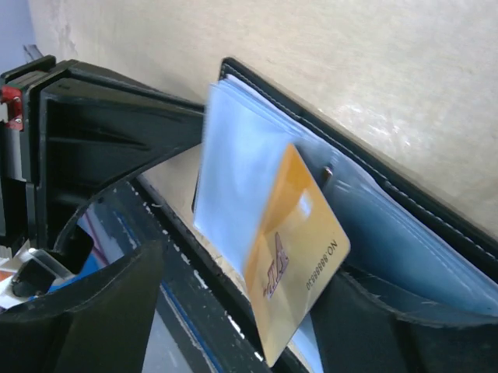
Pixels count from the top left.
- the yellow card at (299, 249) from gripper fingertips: 3.4 cm
